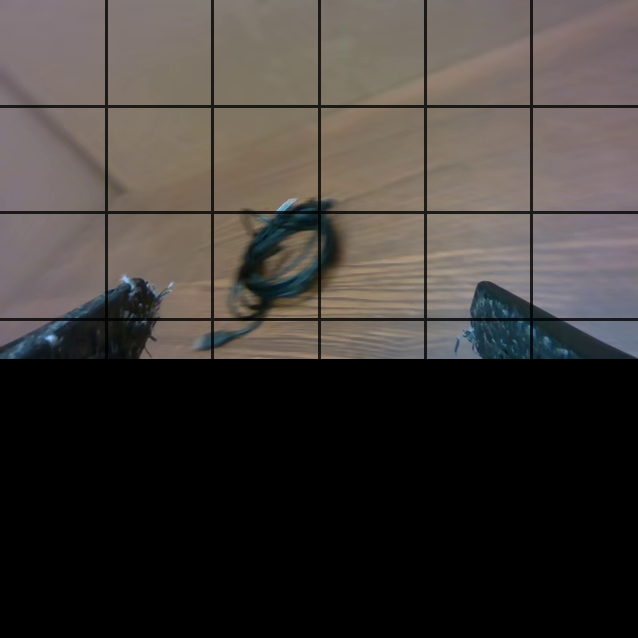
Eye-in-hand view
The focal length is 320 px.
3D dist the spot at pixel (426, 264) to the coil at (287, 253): 16.5 cm
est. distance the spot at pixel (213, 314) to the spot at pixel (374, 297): 19.3 cm
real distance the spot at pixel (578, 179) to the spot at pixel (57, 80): 102.7 cm
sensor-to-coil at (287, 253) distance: 38.0 cm
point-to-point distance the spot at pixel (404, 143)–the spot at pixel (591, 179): 21.0 cm
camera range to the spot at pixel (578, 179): 26.4 cm
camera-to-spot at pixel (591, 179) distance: 25.8 cm
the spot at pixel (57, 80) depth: 78.6 cm
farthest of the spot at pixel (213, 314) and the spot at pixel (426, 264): the spot at pixel (213, 314)
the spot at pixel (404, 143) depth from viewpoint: 43.4 cm
